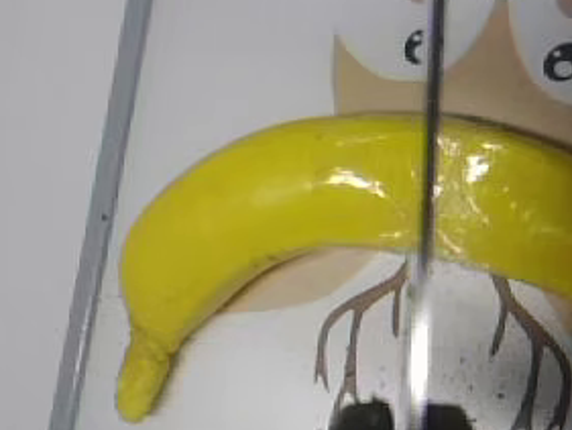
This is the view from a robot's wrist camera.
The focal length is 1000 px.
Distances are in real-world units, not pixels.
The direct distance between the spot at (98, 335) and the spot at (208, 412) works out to 1.6 inches.
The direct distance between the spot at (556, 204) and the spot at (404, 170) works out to 1.4 inches.
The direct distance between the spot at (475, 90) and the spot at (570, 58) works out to 1.0 inches.
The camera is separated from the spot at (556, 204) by 8.8 inches.
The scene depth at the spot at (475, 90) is 10.3 inches.
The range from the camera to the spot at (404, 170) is 9.2 inches.
